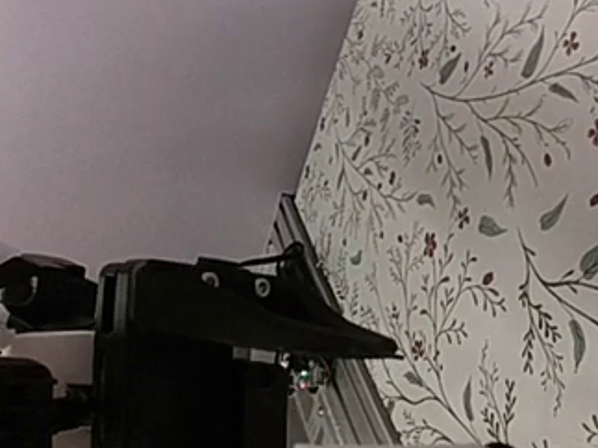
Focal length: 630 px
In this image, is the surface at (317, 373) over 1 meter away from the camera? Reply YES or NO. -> NO
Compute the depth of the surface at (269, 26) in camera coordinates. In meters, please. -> 0.747 meters
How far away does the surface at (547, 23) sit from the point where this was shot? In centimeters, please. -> 34.9 centimeters
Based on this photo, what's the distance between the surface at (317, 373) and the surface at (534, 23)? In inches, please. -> 15.1 inches
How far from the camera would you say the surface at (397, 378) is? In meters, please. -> 0.473 meters
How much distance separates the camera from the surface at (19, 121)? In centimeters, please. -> 74.4 centimeters
